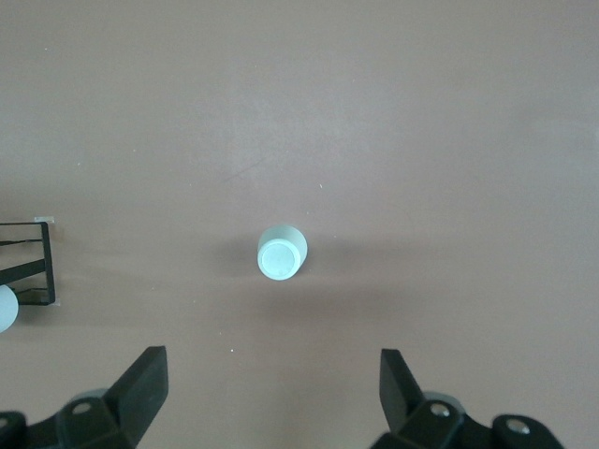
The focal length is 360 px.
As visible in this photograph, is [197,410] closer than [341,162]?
No

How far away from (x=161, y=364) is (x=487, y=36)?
1.940ft

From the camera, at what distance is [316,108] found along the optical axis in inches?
20.91

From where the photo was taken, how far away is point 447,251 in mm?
556

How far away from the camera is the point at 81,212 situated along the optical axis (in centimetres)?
55.4

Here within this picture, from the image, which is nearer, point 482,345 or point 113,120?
point 113,120

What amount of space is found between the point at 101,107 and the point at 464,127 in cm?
53.9

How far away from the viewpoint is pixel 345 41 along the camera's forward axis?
519 millimetres

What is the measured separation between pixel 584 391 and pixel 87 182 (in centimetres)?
85.3

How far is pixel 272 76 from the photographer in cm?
52.6

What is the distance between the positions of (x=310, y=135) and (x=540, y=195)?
0.359 m

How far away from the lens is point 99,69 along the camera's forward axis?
1.729 feet

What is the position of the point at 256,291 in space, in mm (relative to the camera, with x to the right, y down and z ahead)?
(-70, 102, 567)

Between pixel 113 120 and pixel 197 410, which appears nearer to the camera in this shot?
pixel 113 120

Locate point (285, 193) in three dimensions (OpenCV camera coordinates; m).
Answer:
(-0.024, -0.049, 0.547)

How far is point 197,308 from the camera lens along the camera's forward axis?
0.571 meters

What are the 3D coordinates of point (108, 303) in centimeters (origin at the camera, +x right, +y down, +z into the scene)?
(-30.8, 12.3, 57.2)

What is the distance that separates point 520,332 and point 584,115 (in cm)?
34.2

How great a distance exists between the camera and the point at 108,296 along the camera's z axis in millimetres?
570

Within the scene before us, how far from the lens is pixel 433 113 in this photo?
1.739 ft

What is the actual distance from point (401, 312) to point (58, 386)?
1.880 ft
